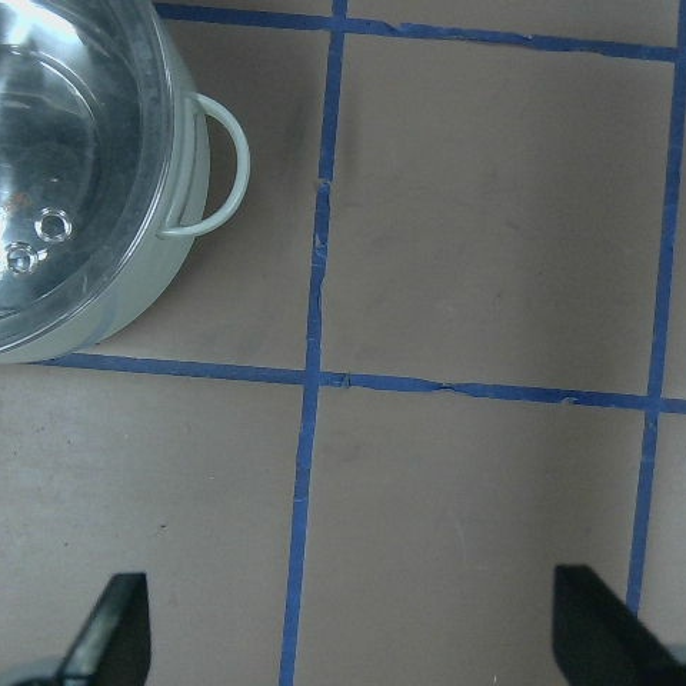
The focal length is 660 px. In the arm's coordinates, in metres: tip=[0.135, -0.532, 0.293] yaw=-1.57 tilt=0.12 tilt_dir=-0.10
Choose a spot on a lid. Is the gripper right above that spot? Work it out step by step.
Lid: at (3, 125)
Going straight down, the gripper lands at: (312, 437)
Error right in the image ≈ -0.165 m
Error up in the image ≈ 0.183 m
Image right, in the arm's axes = (cos(yaw), sin(yaw)) = (cos(-1.57), sin(-1.57)) = (0.001, -1.000)
Image up, in the arm's axes = (-sin(yaw), cos(yaw)) = (1.000, 0.001)
Move = error right × image right + error up × image up = -0.165 × (0.001, -1.000) + 0.183 × (1.000, 0.001) = (0.183, 0.165) m
Target = tip + move = (0.135, -0.532) + (0.183, 0.165) = (0.318, -0.367) m
Distance to move = √(0.183² + 0.165²) = 0.246 m
Lined up (within 0.02 m)? 0.246 ≥ 0.02, so no
